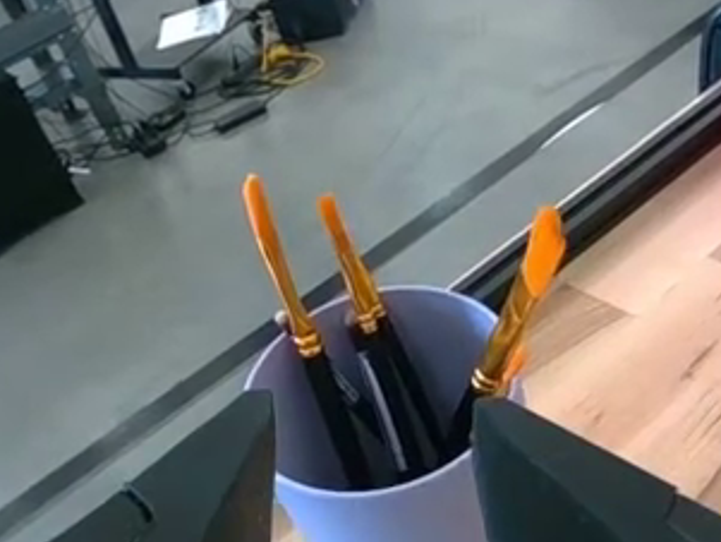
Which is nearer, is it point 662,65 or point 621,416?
point 621,416

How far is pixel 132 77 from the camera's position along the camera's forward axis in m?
2.991

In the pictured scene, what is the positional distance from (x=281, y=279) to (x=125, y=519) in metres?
0.156

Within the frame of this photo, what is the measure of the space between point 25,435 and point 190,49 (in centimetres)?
185.4

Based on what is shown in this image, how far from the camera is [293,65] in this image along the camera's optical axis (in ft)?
9.788

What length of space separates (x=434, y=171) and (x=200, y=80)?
136.7 centimetres

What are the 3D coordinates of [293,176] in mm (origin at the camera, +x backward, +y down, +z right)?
(-2329, -282, -206)

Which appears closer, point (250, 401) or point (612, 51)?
point (250, 401)

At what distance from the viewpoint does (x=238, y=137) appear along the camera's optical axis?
2.634 m

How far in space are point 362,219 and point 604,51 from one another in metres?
0.969

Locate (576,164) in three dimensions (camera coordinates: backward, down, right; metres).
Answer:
(-2.003, -0.267, 0.537)

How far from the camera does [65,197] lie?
2505 mm

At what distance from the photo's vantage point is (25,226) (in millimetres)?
2451

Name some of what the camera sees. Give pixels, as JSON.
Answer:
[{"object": "lilac cup", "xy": [398, 480]}]

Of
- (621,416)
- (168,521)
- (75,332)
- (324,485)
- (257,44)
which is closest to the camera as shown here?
(168,521)

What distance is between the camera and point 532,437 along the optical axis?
0.091 m

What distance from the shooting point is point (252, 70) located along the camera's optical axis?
3.040 metres

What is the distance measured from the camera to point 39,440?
170.7 cm
